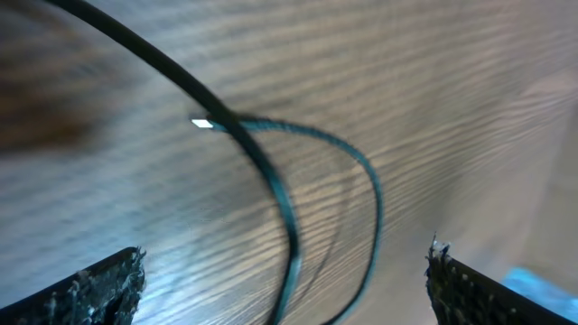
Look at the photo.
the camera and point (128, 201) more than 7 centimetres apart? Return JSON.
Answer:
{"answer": true}
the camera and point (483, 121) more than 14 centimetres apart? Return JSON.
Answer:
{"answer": true}
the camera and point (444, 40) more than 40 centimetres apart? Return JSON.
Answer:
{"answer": false}
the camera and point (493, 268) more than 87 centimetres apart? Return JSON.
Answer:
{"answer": false}
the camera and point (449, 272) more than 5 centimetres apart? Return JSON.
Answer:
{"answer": true}
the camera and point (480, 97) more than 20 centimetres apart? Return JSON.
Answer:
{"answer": true}
